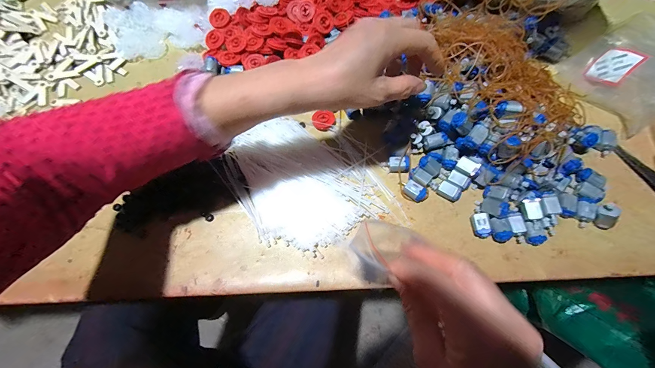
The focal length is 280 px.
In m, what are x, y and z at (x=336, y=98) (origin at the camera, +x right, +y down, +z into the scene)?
(0.008, -0.073, 0.236)

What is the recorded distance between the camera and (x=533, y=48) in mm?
409

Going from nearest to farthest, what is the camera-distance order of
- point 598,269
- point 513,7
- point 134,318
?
point 598,269
point 513,7
point 134,318

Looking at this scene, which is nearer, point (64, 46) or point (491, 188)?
point (491, 188)

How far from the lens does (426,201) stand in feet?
1.169

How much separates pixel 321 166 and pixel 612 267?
0.358 metres

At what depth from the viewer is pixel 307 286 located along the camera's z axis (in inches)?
12.65

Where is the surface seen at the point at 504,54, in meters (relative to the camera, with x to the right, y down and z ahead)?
(0.216, -0.158, 0.336)

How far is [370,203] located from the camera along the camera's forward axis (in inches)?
13.85

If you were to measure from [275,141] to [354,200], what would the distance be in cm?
13.3

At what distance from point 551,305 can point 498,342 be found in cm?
52.6

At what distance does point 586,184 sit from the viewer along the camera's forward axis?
0.344m

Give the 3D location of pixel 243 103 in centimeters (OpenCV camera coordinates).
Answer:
(-6.8, -6.5, 22.3)

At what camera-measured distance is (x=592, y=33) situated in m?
0.419

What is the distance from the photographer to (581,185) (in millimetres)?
344

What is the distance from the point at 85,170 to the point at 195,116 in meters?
0.095

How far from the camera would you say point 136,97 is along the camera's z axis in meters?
0.215

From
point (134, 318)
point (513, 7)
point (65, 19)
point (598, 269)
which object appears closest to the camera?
point (598, 269)

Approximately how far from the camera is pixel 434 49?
0.249 m

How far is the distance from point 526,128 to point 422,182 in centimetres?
12.5

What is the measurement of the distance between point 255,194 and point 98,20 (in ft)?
1.318

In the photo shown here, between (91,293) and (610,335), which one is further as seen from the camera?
(610,335)

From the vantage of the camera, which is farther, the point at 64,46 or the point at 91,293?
the point at 64,46
